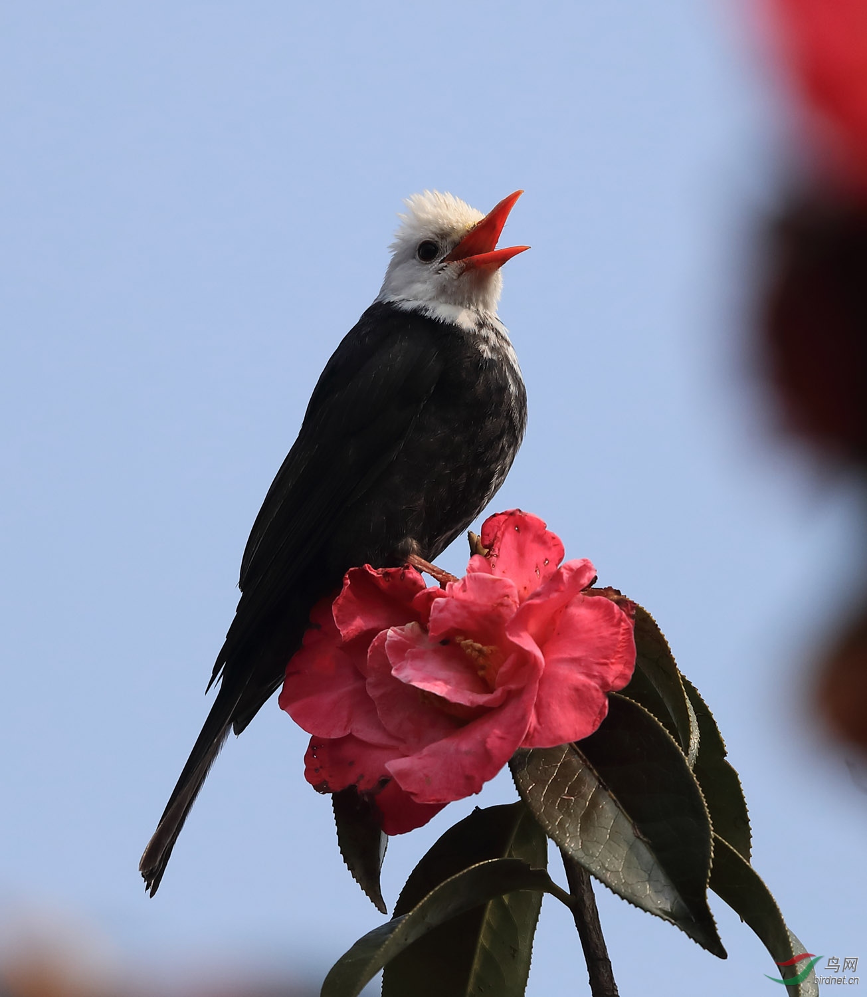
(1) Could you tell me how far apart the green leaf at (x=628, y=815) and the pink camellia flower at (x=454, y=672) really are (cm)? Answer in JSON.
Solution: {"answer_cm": 7}
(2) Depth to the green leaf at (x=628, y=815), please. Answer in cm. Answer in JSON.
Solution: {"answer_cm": 46}
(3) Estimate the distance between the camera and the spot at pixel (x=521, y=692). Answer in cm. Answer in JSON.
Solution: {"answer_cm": 45}
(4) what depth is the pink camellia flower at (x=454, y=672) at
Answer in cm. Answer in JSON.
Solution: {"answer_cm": 46}
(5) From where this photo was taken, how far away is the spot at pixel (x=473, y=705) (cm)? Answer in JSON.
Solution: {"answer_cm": 45}
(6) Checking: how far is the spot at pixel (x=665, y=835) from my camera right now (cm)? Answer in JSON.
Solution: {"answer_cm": 45}
